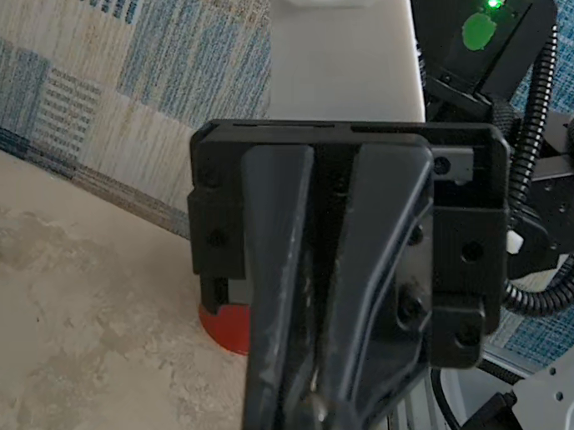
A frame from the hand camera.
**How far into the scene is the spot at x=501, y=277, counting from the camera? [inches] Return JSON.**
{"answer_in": 6.8}

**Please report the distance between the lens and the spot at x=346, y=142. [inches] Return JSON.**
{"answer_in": 6.4}

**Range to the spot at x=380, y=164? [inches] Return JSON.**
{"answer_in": 6.0}

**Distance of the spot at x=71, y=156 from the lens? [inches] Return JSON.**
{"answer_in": 29.7}

